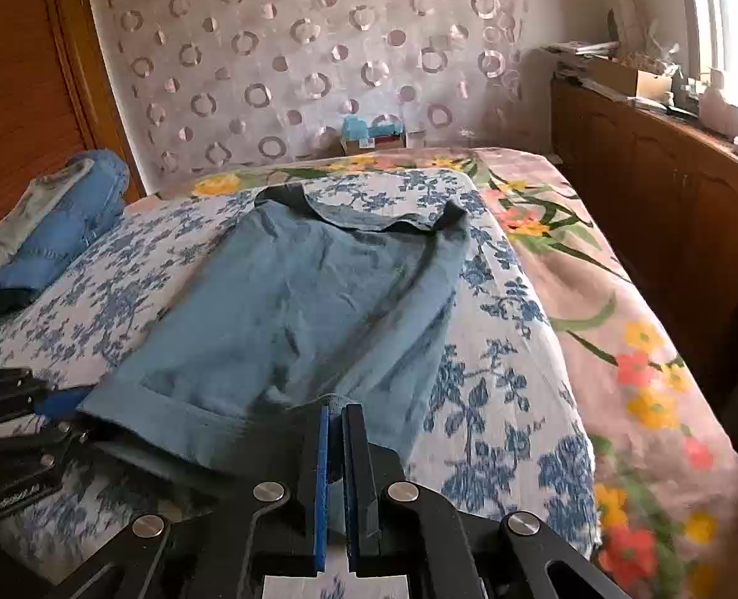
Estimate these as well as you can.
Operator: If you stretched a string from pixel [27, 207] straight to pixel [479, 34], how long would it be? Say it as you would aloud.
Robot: Two hundred eight centimetres.
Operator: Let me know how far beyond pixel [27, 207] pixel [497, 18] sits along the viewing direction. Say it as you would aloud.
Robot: One hundred nineteen centimetres.
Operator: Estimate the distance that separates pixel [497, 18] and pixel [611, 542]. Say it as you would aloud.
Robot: Two hundred nineteen centimetres.
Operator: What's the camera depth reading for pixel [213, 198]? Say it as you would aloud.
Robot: Fifty-three centimetres.
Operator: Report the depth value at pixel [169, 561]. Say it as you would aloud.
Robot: Five centimetres.
